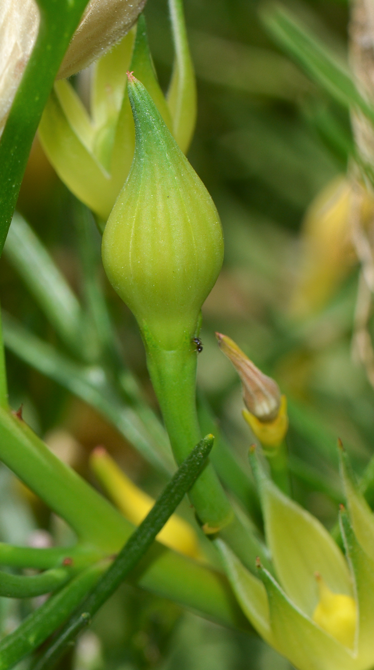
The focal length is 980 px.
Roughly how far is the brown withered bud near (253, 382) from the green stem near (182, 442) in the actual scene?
0.6cm.
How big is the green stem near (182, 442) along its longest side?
1.6cm.
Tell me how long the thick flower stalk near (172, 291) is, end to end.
3.0cm.
